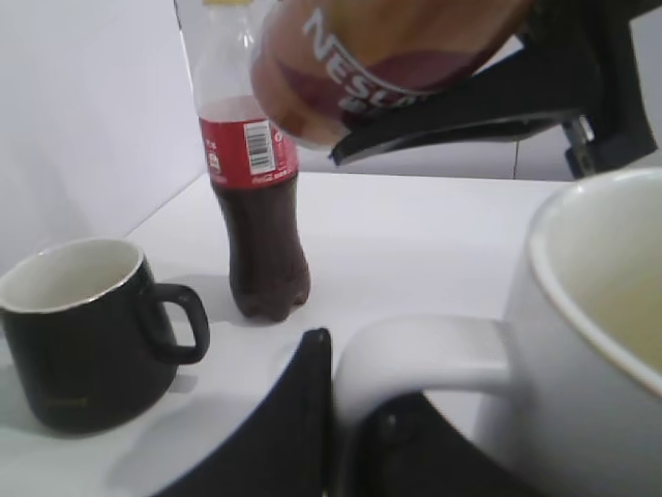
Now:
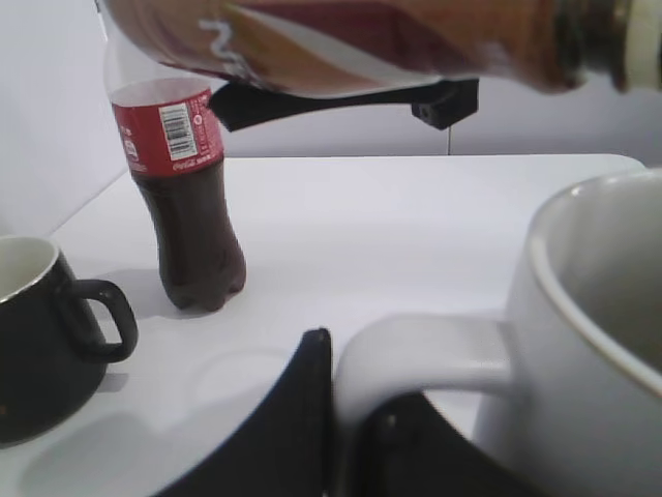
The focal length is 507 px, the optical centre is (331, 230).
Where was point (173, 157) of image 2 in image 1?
[253, 172]
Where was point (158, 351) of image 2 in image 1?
[225, 356]
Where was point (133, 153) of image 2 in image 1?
[216, 166]
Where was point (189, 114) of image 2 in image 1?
[271, 131]
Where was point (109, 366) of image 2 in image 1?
[180, 367]
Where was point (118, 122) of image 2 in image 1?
[203, 136]
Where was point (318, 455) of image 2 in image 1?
on the gripper
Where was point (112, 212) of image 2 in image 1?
[185, 217]
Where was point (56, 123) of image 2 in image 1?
[141, 131]
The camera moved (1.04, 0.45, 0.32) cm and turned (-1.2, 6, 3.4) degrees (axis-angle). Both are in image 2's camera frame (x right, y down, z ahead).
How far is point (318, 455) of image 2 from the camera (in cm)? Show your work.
Same point in image 1: it moves with the camera, so can't triangulate
Estimated depth ≈ 7.0 cm
